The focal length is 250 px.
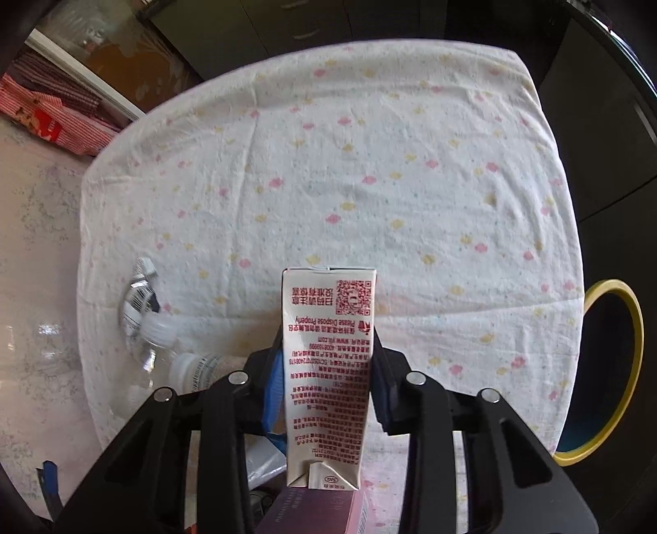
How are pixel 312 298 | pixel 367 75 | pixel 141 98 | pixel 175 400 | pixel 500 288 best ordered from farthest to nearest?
pixel 141 98 → pixel 367 75 → pixel 500 288 → pixel 312 298 → pixel 175 400

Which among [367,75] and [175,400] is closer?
[175,400]

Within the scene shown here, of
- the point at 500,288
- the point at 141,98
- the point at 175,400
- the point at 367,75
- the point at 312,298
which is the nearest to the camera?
the point at 175,400

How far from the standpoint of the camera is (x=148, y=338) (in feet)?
0.512

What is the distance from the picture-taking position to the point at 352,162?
0.565 ft

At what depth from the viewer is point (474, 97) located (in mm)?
155

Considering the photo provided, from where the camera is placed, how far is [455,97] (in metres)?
0.160

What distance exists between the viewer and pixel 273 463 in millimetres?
144

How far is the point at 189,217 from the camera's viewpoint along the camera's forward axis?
0.653ft

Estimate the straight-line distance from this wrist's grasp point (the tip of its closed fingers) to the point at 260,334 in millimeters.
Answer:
63

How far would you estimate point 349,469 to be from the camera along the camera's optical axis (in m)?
0.088

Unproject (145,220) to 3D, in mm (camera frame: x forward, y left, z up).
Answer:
(215, 192, 51)

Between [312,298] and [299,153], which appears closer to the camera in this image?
[312,298]

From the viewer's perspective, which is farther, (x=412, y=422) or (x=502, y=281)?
(x=502, y=281)

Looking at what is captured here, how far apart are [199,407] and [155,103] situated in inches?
45.86

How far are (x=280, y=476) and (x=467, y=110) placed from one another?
1.100ft

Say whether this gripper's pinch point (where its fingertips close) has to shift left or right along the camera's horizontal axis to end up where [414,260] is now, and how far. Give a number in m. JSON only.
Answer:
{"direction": "right", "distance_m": 0.055}

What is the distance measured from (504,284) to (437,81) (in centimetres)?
17.9

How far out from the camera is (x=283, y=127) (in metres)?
0.190

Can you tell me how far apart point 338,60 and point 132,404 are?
40.9cm

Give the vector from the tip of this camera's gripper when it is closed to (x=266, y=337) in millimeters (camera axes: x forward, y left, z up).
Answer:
(40, 42, -11)

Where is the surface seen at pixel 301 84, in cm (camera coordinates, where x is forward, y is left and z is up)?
(18.0, 2.2, 16.5)

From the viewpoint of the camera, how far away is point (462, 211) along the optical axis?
5.94 inches

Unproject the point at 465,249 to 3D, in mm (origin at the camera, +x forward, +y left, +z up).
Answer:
(148, -92, 13)

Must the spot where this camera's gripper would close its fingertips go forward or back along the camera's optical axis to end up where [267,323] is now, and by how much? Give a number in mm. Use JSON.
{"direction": "forward", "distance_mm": 41}

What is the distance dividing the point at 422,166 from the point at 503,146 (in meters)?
0.080

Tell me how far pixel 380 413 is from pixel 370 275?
2.08 inches
